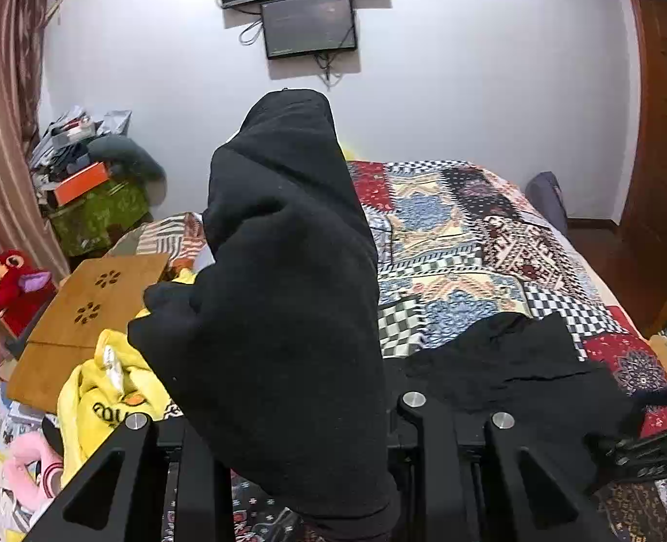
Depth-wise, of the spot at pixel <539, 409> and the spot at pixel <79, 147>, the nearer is the spot at pixel <539, 409>.
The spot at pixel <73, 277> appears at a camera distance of 60.7cm.
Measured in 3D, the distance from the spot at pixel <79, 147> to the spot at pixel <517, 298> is 168.2cm.
